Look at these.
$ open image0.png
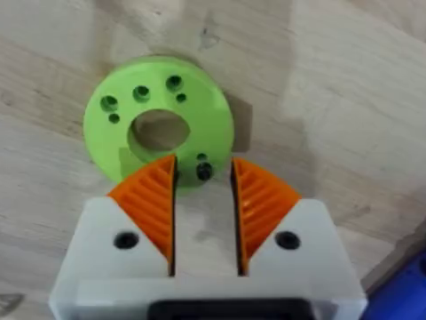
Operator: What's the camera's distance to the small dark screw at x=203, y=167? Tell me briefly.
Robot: I'd estimate 202 millimeters.
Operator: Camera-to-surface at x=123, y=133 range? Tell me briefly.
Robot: Maybe 184 millimeters.
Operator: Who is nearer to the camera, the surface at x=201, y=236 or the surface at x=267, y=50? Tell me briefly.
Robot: Closer: the surface at x=267, y=50
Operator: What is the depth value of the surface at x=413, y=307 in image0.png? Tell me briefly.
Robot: Estimated at 261 millimeters.
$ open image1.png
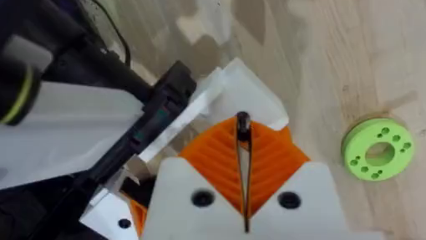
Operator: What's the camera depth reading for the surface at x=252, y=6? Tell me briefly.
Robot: Somewhere near 338 millimeters.
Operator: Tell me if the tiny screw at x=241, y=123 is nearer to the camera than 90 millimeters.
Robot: no
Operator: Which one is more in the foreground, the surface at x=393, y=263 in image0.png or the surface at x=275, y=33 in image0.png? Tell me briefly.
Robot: The surface at x=275, y=33 in image0.png is nearer the lens.
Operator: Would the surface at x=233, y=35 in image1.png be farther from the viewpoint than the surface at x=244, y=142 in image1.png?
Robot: yes
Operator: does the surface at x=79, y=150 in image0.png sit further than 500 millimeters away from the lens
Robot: no
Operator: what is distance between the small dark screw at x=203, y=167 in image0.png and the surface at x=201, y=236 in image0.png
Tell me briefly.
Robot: ~79 millimeters
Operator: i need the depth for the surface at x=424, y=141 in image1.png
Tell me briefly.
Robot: 385 millimeters, roughly.
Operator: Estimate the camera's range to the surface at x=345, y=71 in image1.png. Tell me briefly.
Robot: Maybe 357 millimeters.
